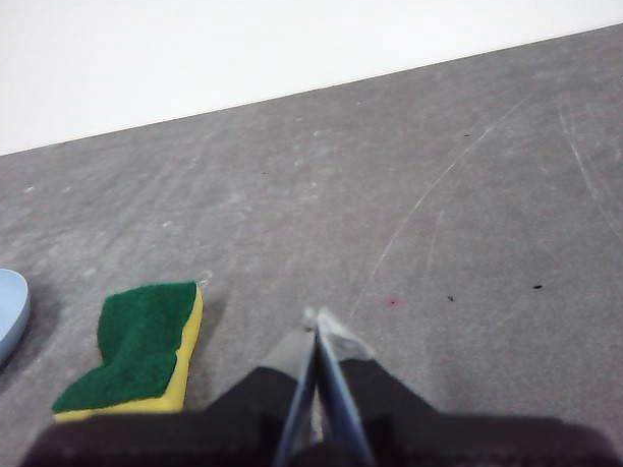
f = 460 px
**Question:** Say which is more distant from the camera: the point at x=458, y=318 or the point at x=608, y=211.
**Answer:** Between the point at x=608, y=211 and the point at x=458, y=318, the one that lies farther from the camera is the point at x=608, y=211.

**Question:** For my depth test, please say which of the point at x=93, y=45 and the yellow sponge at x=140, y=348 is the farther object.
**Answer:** Measured from the camera, the farther of the point at x=93, y=45 and the yellow sponge at x=140, y=348 is the point at x=93, y=45.

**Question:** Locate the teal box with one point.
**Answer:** I can't see the teal box here.

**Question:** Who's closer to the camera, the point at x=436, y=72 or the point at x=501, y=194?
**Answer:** Measured from the camera, the closer of the point at x=436, y=72 and the point at x=501, y=194 is the point at x=501, y=194.

